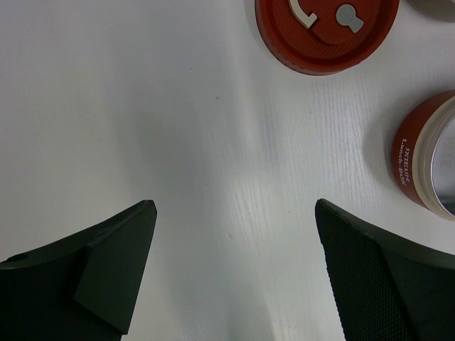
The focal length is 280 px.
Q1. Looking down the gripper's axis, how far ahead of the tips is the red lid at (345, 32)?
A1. 6.0 in.

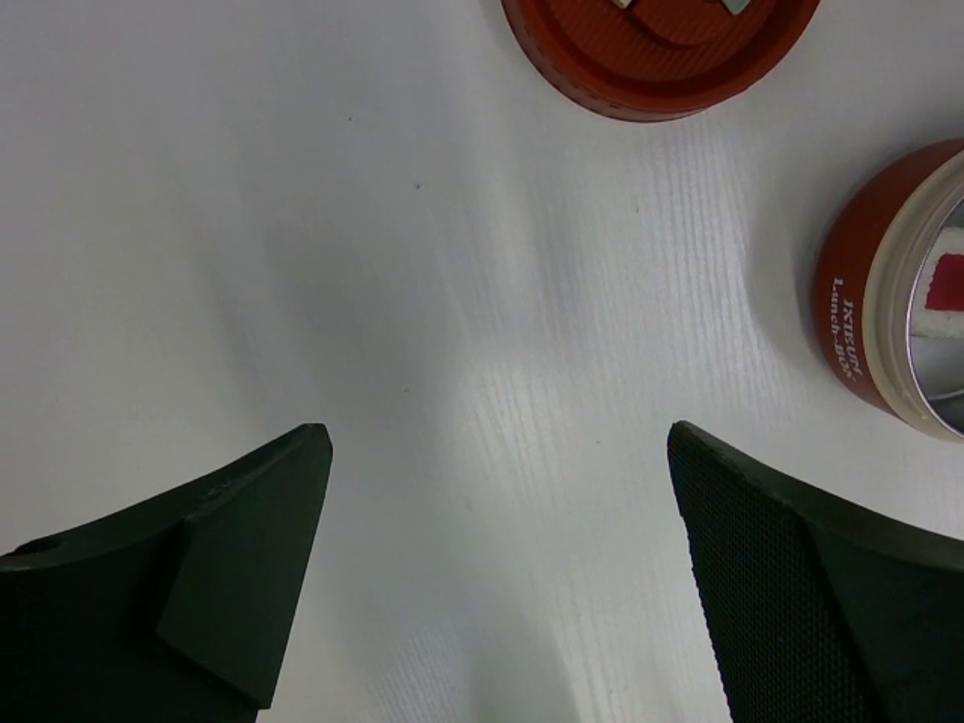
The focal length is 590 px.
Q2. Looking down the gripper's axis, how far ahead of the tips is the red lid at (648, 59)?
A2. 5.2 in.

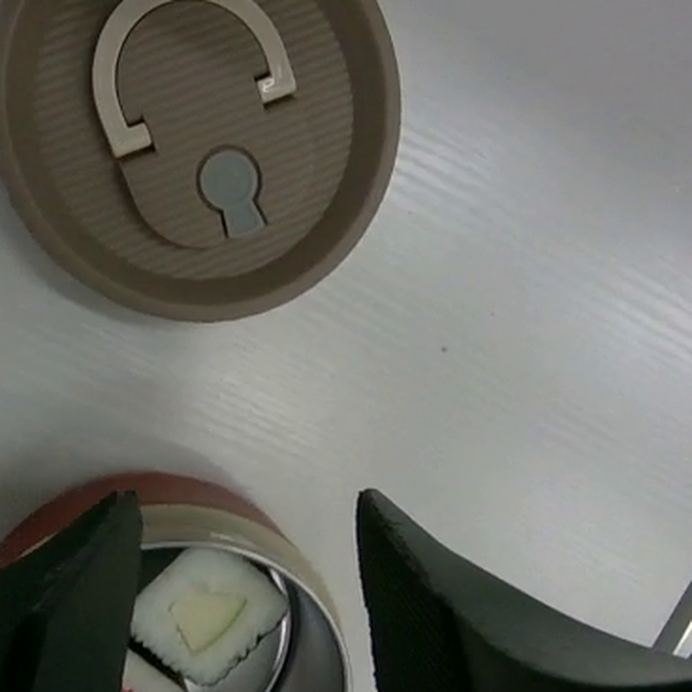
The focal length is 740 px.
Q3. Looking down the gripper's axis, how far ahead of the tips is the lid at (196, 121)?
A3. 4.3 in.

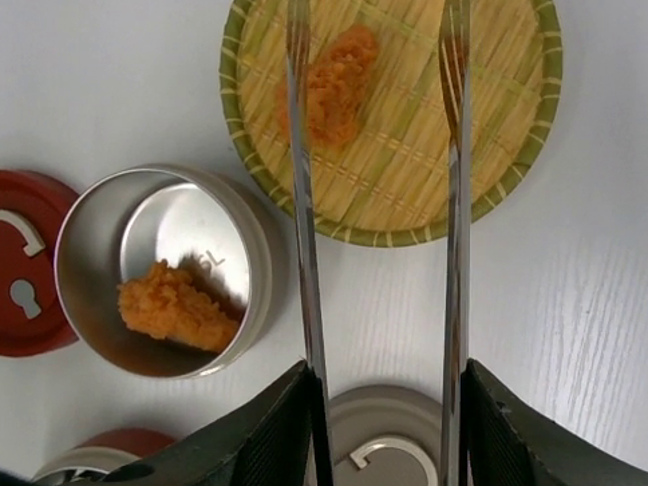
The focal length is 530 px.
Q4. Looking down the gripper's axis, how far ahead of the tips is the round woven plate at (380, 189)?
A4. 5.8 in.

